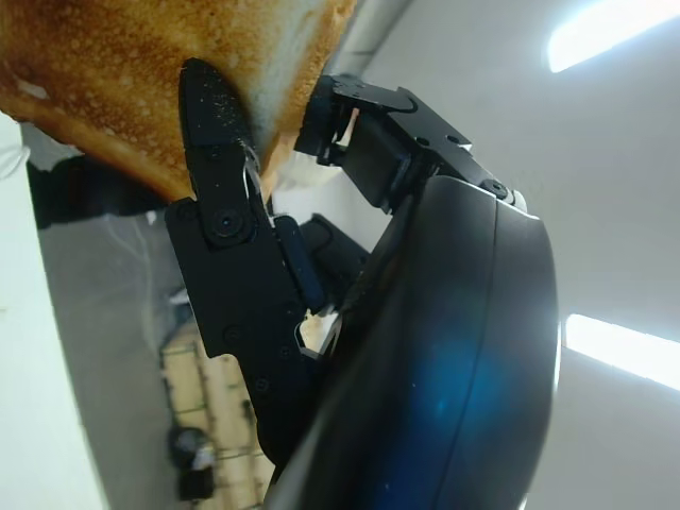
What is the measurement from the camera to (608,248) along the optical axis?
2.231 metres

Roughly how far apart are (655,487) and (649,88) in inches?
98.63

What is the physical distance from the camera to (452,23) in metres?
3.652

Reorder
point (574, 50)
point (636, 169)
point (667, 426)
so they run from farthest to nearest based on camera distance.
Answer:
point (574, 50), point (636, 169), point (667, 426)

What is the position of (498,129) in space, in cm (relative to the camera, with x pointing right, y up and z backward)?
(161.6, 117.6, -307.8)

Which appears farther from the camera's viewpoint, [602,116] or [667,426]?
[602,116]

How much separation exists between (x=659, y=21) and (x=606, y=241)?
1.492m

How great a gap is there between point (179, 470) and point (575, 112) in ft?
14.017

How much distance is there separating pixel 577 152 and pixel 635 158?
0.402 metres

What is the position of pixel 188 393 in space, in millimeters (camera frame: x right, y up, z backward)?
(-1179, -1180, -2647)

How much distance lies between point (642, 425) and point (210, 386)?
3015mm

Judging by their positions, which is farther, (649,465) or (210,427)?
(210,427)

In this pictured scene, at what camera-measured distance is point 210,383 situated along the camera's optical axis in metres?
2.667

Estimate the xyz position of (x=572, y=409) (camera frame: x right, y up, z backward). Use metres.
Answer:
(1.711, -1.124, -2.244)

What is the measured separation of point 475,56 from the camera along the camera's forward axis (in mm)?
3356

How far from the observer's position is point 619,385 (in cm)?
200.8

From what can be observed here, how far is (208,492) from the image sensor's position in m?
2.575

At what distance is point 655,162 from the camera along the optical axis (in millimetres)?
2009

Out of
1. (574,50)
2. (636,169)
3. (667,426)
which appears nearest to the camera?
(667,426)

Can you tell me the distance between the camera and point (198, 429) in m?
2.699

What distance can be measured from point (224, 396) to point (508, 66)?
3.967 meters

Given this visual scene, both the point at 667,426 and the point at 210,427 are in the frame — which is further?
the point at 210,427

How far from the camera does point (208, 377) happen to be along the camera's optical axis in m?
2.656
